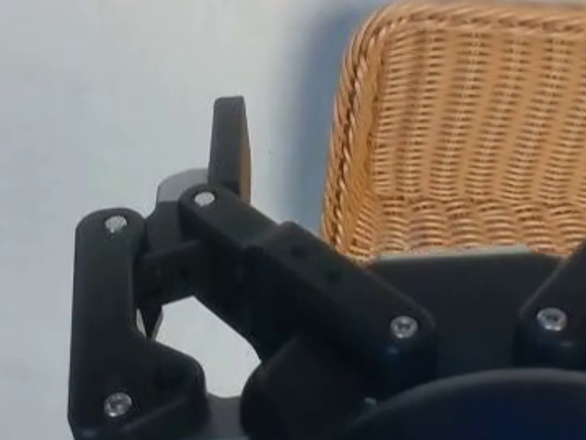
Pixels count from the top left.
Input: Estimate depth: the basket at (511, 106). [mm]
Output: 593
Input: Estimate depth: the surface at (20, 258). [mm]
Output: 671
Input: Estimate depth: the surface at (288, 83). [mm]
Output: 589
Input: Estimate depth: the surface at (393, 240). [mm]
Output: 624
